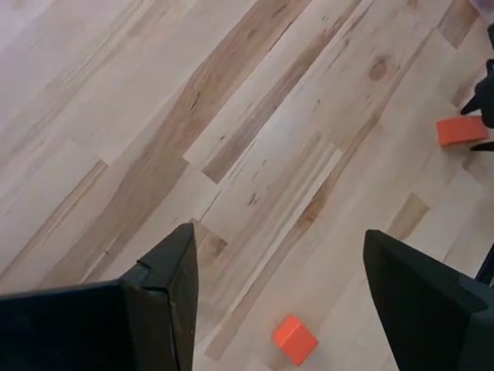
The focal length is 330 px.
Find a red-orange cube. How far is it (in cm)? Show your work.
Position in the image: (293, 339)
Edges: (282, 351), (307, 328)
Span in pixels = √((307 − 282)² + (351 − 328)²) = 34 px
Actual span ≈ 3.1 cm
Depth = focal length × actual span / span in pixels = 330 × 3.1 / 34 = 30.1 cm
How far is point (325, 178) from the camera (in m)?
0.36
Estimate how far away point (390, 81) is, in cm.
38.9
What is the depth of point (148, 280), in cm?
6.5
